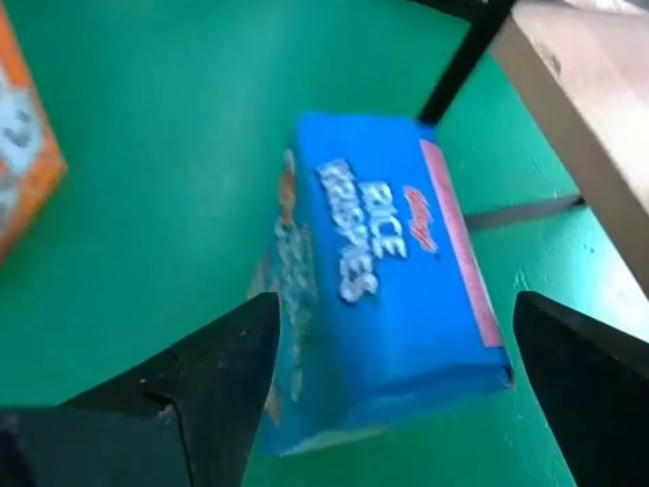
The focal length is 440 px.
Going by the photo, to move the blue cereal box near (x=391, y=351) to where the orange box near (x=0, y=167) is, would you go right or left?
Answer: left
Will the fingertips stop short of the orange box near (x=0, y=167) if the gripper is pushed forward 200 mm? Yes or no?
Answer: No
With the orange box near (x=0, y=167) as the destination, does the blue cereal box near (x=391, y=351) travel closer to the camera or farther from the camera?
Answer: farther
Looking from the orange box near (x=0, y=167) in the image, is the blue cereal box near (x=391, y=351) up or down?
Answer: down
